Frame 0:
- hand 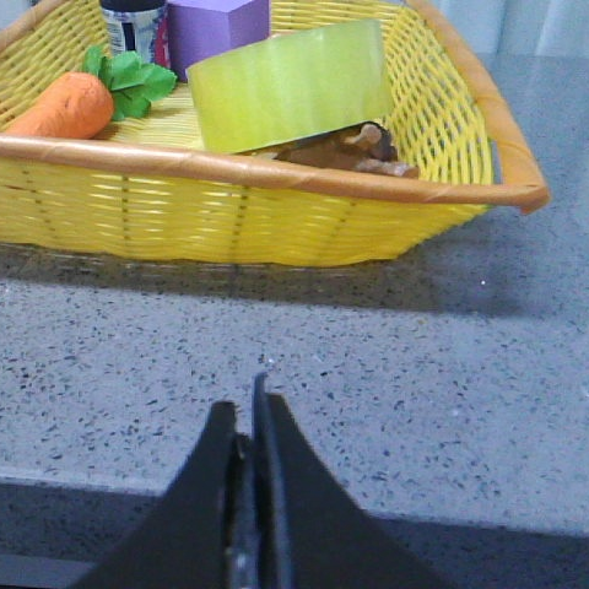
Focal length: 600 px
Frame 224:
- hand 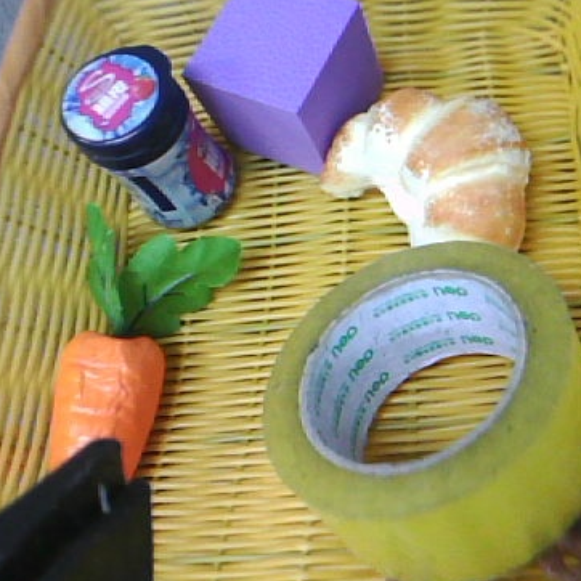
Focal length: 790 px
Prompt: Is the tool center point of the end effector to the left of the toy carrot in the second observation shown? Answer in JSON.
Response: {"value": false}

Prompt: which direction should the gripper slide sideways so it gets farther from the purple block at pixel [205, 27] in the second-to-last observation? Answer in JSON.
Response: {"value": "right"}

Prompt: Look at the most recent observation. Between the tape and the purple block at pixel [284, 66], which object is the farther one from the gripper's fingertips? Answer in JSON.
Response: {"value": "purple block"}

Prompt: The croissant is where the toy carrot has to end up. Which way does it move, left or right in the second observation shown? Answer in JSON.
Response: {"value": "right"}

